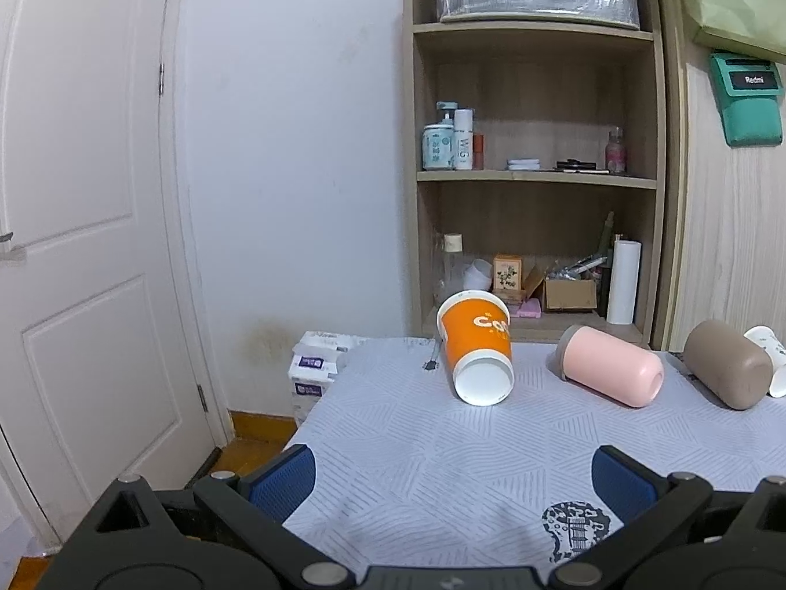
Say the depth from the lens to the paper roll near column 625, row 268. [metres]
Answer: Around 0.836 m
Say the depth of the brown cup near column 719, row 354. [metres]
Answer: Around 0.413 m
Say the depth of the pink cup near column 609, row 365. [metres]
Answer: Around 0.424 m
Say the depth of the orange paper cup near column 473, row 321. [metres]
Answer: Around 0.466 m
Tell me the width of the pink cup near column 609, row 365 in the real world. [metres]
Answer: Around 0.060 m
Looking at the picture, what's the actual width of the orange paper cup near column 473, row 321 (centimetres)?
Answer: Around 6.8 cm
